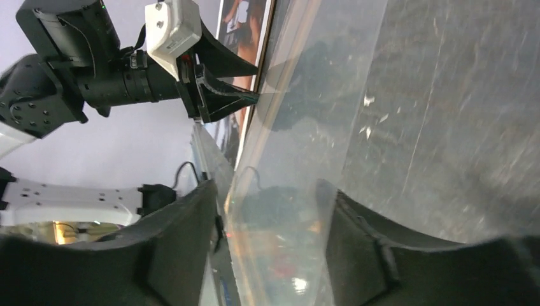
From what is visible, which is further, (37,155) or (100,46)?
(37,155)

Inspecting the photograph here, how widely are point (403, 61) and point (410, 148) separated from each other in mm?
60

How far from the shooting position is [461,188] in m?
0.150

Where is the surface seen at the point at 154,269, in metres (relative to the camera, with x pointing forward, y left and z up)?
(0.069, 0.029, -0.029)

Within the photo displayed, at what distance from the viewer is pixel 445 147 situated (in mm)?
159

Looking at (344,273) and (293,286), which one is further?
(293,286)

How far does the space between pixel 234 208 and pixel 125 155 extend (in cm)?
51.0

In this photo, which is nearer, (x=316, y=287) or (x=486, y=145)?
(x=486, y=145)

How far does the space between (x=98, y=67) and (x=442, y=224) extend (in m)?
0.316

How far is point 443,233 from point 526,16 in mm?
116

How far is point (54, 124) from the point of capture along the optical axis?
29.9 centimetres

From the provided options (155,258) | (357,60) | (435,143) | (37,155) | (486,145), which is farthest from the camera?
(37,155)

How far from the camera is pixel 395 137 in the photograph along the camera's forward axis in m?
0.190

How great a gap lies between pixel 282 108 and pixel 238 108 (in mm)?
69

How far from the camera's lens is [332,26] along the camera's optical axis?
25.9cm

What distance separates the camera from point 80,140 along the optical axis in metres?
0.746

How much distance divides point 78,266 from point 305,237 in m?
0.253

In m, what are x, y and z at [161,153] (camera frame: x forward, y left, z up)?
(0.855, 0.333, 0.002)

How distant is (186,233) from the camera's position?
0.308 feet

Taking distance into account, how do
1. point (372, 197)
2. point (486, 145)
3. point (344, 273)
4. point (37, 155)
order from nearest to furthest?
point (344, 273)
point (486, 145)
point (372, 197)
point (37, 155)

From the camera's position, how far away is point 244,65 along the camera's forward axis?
14.67 inches

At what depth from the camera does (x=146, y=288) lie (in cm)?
6.4

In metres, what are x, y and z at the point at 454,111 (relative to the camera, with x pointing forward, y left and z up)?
(0.155, -0.106, 0.024)
